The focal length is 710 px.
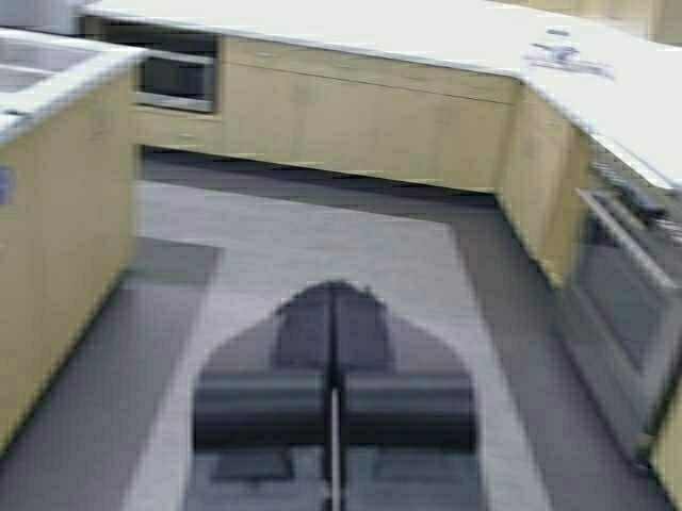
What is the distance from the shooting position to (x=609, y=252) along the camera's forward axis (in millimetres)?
2188

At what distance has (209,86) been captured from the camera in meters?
3.406

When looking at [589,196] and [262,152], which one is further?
[262,152]

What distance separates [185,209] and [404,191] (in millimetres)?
1176

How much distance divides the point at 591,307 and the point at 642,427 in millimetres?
486

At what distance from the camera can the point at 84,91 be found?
182.1cm

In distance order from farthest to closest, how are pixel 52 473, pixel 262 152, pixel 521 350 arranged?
1. pixel 262 152
2. pixel 521 350
3. pixel 52 473

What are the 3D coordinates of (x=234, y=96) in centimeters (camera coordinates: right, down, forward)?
(-51.1, -84.9, 336.7)

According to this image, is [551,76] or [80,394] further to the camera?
[551,76]

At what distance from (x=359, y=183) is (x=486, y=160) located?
26.59 inches

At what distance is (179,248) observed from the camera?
2.806m

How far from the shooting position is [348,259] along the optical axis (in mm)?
2906

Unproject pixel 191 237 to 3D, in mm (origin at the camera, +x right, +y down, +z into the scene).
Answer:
(-619, -149, 2897)

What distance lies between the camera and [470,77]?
129.27 inches

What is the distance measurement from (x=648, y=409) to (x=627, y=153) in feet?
2.674

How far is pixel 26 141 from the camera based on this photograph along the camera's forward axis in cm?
155.9

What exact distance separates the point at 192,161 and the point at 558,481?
8.356 feet

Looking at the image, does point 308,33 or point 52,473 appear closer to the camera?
point 52,473

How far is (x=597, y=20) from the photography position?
305.3 cm

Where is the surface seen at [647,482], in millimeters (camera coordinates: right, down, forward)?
(830, 570, 1919)

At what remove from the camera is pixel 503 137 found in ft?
11.187

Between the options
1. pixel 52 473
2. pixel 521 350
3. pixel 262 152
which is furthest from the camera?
pixel 262 152

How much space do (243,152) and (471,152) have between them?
1118 millimetres
